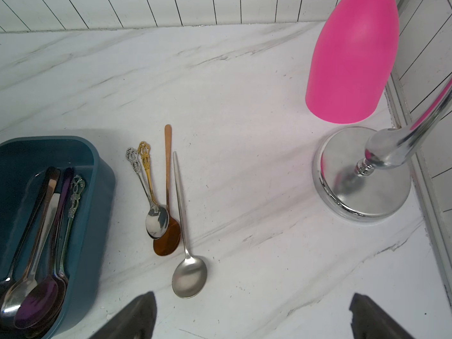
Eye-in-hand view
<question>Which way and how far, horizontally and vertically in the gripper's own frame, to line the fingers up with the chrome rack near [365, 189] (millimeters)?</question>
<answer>right 170, down 63</answer>
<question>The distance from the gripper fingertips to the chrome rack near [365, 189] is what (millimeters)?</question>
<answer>290</answer>
